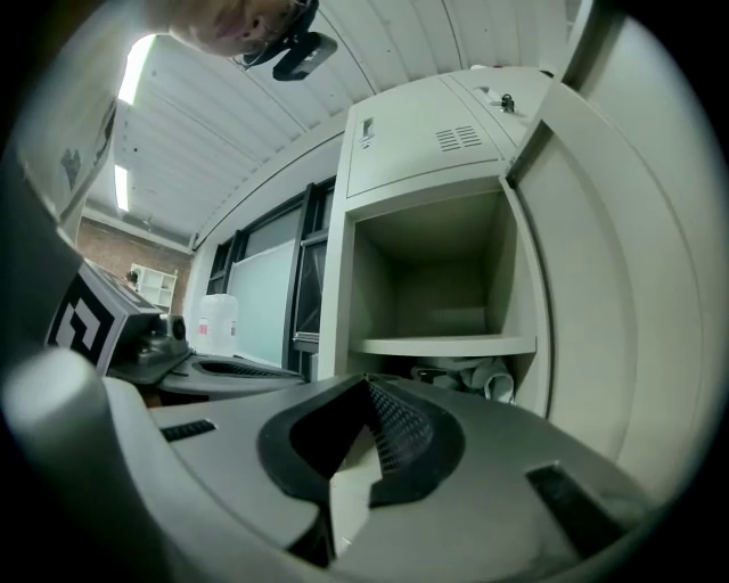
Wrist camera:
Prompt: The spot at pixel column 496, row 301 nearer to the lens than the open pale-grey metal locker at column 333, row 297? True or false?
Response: False

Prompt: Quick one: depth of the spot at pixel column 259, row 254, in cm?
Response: 182.2

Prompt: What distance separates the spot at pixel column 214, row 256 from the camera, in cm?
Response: 255.6

